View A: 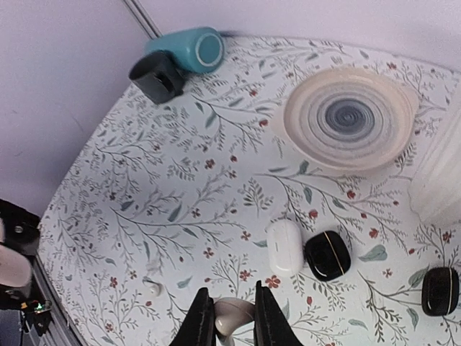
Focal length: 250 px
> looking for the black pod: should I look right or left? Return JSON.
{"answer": "right"}
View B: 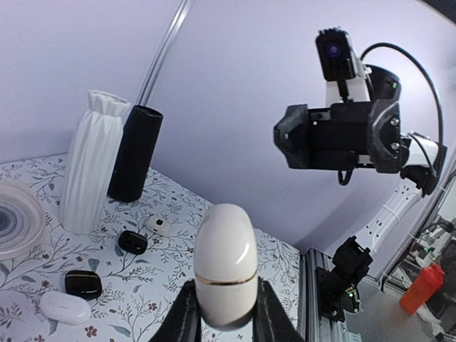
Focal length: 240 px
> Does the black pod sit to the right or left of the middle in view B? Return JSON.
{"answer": "left"}
